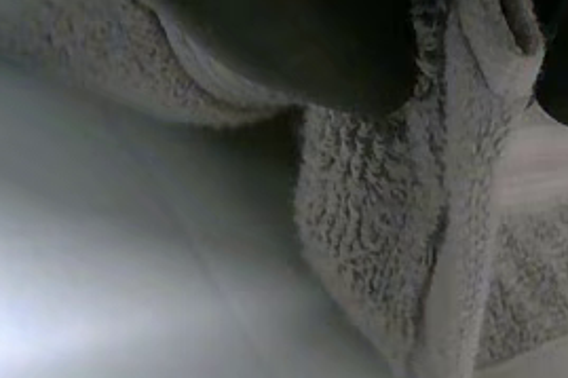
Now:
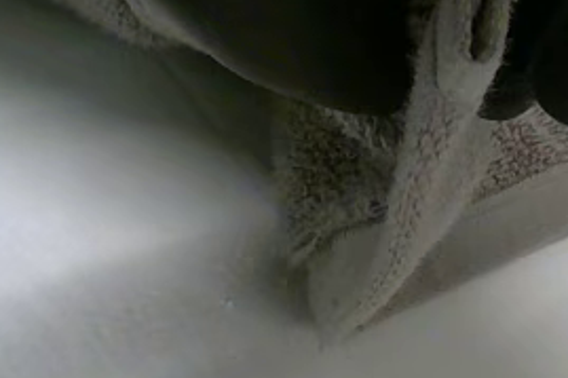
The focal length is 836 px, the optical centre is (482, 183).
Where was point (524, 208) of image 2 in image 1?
out of view
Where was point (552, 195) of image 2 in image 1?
[541, 366]
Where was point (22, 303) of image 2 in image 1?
out of view
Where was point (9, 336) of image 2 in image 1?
out of view
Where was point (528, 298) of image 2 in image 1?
out of view
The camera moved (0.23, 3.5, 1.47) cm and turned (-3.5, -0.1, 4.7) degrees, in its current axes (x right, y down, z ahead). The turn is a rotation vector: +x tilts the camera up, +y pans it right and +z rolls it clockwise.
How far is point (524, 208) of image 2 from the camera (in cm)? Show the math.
In image 1: out of view, so can't triangulate
Depth by eye ≈ 23.3 cm
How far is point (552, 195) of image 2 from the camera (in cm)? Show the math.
In image 1: (541, 366)
Lens distortion: small
Corrected for the turn = (541, 366) rotated by (3.5, 0.1, -4.7) degrees = (554, 308)
Parallax in y = 308 - 195 = 113 px
Pixels from centre = 308 - 183 = 125 px
Depth = (focal length * move down - pixels from centre * move ahead) / parallax = (836 * 3.5 - 125 * 1.47) / 113 = (2926 - 183.75) / 113 = 2742.25 / 113 = 24.3 cm
